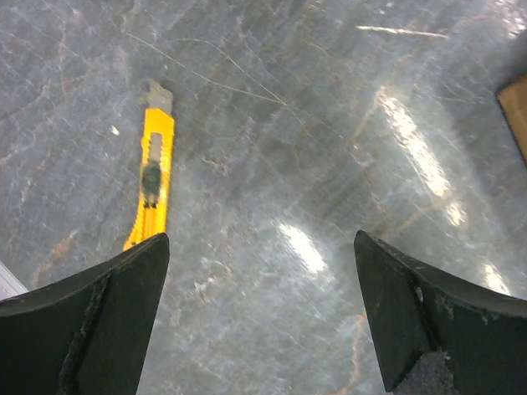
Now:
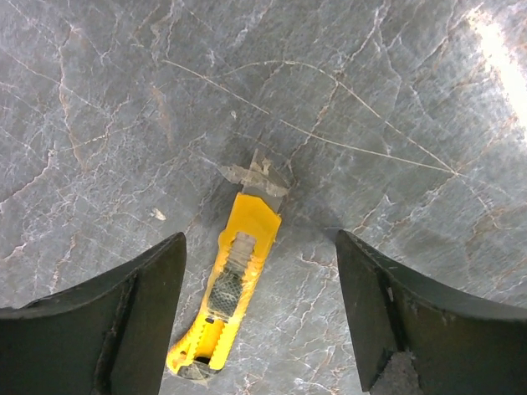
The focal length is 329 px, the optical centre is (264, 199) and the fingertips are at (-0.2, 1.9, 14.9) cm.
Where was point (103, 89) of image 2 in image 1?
[88, 48]
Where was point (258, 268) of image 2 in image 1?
[167, 155]
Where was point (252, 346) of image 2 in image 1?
[172, 231]
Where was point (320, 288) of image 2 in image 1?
[215, 181]
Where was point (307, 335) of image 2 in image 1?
[208, 218]
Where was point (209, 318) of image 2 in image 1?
[145, 204]
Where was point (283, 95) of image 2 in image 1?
[193, 57]
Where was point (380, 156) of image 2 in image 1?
[245, 93]
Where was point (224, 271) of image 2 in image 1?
[148, 162]
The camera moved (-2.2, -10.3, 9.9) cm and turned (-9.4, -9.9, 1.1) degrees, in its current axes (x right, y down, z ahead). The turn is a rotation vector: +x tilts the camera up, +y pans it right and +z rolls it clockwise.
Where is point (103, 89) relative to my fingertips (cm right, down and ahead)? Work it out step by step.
Same point in image 1: (88, 48)
Lens distortion: small
With the camera's turn undone = (88, 48) rotated by (9.4, 9.9, -1.1) degrees = (140, -5)
Parallax in y = -5 - 89 = -94 px
Pixels from centre = -5 - 199 = -204 px
Depth = (focal length * move down - pixels from centre * move ahead) / parallax = (329 * (-10.3) - (-204) * 9.9) / (-94) = (-3388.7 - (-2019.6)) / (-94) = -1369.1 / (-94) = 14.6 cm
Right of the camera: about -7.3 cm
Down from the camera: about -4.9 cm
Offset = (right, down, depth) - fingertips = (-7.3, -4.9, 14.6) - (-0.2, 1.9, 14.9) = (-7.1, -6.8, -0.3) cm
Between the fingers? no
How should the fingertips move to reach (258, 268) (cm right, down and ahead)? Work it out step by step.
Same point in image 1: (167, 155)
Lens distortion: small
With the camera's turn undone = (167, 155) rotated by (9.4, 9.9, -1.1) degrees = (223, 102)
Parallax in y = 102 - 268 = -166 px
Pixels from centre = 102 - 199 = -97 px
Depth = (focal length * move down - pixels from centre * move ahead) / parallax = (329 * (-10.3) - (-97) * 9.9) / (-166) = (-3388.7 - (-960.3)) / (-166) = -2428.4 / (-166) = 14.6 cm
Right of the camera = (x - centre x) * depth / focal length = (258 - 264) * 14.6 / 329 = -0.3 cm
Down from the camera = (y - centre y) * depth / focal length = (268 - 199) * 14.6 / 329 = 3.1 cm
Offset = (right, down, depth) - fingertips = (-0.3, 3.1, 14.6) - (-0.2, 1.9, 14.9) = (-0.1, 1.2, -0.3) cm
Between the fingers? yes
